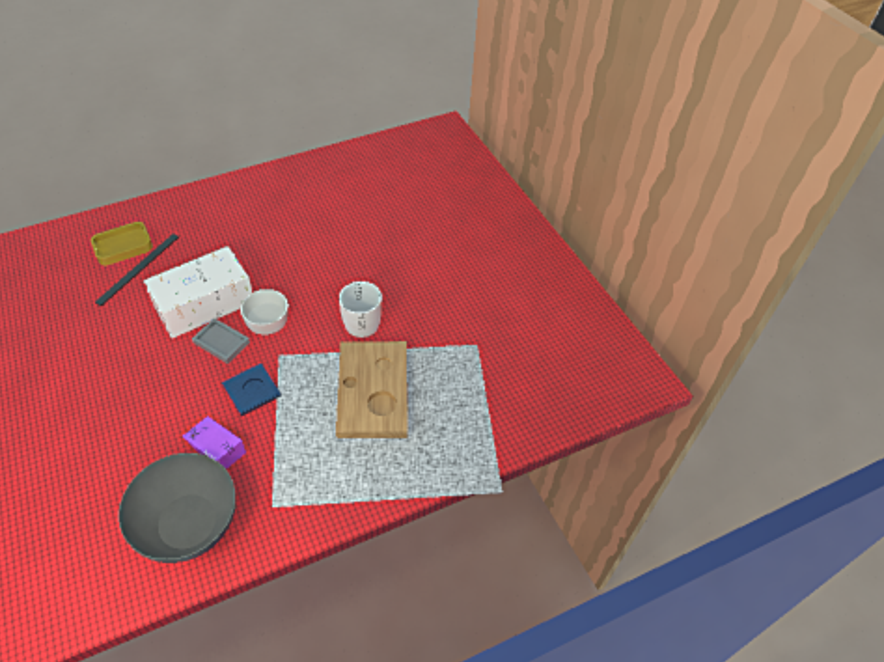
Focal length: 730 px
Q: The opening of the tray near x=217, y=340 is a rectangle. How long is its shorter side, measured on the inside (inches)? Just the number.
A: 2
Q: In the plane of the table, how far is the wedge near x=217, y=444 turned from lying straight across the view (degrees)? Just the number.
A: 41
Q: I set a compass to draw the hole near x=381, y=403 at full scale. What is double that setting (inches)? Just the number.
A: 2
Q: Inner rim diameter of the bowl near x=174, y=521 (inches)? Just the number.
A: 6
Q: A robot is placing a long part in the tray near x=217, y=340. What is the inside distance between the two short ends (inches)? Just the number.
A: 3
